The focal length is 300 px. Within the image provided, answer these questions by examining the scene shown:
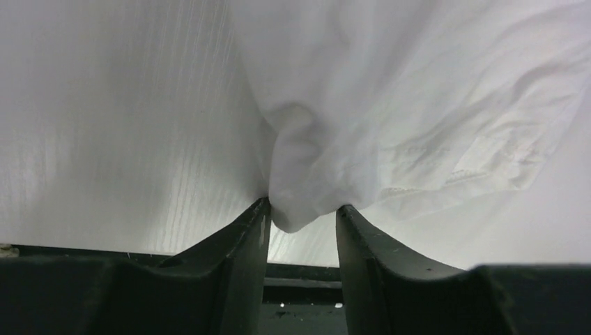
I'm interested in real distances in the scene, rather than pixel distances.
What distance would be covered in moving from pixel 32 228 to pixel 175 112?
0.086 metres

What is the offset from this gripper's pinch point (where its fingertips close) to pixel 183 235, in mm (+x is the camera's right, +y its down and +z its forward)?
(-59, 15, 1)

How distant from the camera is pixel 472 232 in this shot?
0.663 feet

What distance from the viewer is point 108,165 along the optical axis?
0.120 metres

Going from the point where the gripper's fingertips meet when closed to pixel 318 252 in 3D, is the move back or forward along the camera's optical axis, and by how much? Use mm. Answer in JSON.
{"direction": "forward", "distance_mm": 33}

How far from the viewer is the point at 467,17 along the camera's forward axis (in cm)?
11.4

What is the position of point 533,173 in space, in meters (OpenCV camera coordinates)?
(0.139, 0.004, 0.177)

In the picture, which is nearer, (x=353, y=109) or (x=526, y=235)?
(x=353, y=109)

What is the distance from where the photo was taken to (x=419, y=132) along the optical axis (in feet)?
0.467

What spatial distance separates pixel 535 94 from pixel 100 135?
191 millimetres

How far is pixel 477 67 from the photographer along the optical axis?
127 mm

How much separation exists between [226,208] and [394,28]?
106 millimetres

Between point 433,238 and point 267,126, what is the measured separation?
0.460 ft

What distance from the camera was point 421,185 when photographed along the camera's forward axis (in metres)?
0.165

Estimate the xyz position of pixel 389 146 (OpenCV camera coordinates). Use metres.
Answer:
(0.043, -0.010, 0.144)

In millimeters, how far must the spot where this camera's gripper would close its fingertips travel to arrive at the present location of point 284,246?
36

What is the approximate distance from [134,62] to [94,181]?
0.055 m

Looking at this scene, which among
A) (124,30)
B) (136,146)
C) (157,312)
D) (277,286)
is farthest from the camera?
(277,286)

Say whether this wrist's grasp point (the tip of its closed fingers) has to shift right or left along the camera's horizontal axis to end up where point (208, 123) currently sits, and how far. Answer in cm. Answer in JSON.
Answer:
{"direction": "left", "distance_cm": 3.6}

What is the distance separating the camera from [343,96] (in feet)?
0.395

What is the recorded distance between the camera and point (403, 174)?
15.6cm

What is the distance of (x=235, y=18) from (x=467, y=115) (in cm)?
11.2

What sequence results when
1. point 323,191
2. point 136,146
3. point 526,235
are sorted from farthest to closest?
point 526,235
point 323,191
point 136,146

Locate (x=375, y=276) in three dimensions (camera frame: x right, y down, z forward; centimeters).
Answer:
(1.6, 2.4, 6.5)

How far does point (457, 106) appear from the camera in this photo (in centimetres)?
13.8

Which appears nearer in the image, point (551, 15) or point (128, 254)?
point (551, 15)

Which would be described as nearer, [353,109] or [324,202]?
[353,109]
